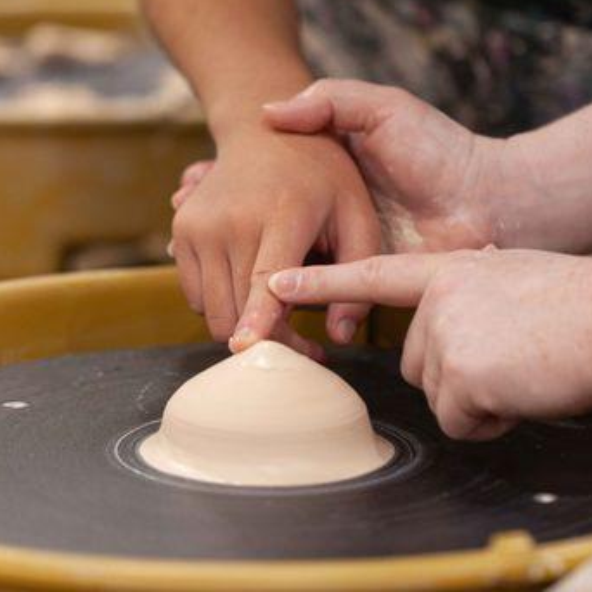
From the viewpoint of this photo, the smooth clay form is 119.5 centimetres away.
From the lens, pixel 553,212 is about 137.2 centimetres away.
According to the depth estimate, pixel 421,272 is 121.0 centimetres from the camera.
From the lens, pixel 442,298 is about 117.4 centimetres away.
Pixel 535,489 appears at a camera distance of 117.7 centimetres.
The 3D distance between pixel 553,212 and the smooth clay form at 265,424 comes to 25.2 centimetres.
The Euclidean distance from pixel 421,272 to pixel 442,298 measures 3.9 centimetres.
